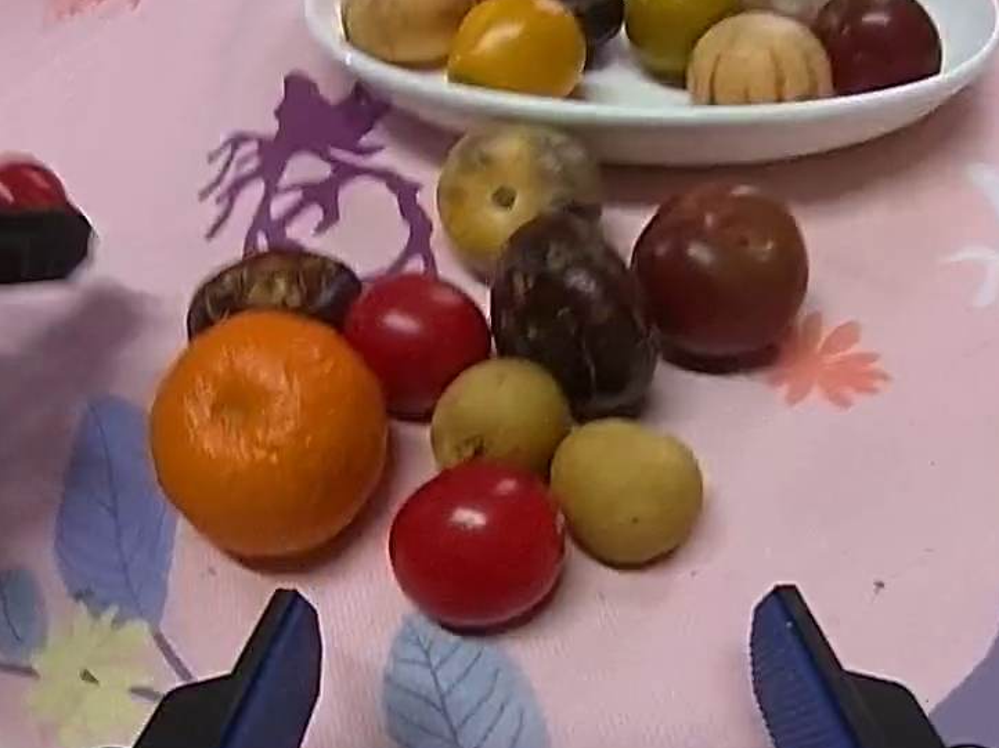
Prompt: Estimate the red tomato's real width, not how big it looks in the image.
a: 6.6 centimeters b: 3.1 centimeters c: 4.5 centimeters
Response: b

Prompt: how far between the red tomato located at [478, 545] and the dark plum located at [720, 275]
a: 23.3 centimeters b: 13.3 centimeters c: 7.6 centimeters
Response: c

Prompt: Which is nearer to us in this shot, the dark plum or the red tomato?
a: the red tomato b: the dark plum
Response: a

